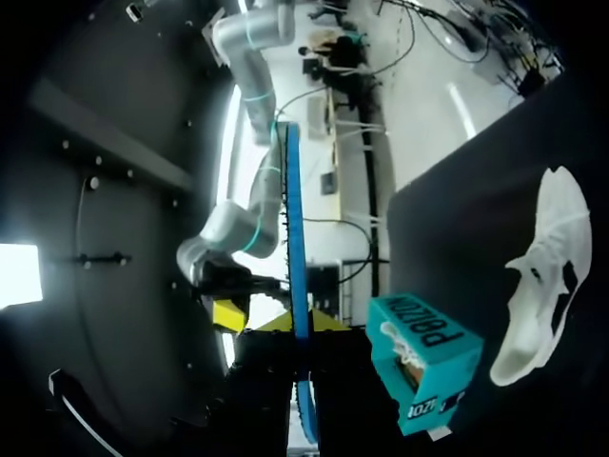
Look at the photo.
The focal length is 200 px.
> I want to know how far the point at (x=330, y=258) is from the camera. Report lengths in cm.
~306.6 centimetres.
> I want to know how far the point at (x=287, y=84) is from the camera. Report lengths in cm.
~333.8 centimetres.
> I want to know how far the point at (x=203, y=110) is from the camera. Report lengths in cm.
~301.9 centimetres.
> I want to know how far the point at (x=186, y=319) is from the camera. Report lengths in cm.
~277.5 centimetres.
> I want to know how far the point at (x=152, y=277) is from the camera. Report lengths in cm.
~216.7 centimetres.
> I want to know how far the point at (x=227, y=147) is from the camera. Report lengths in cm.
~293.2 centimetres.
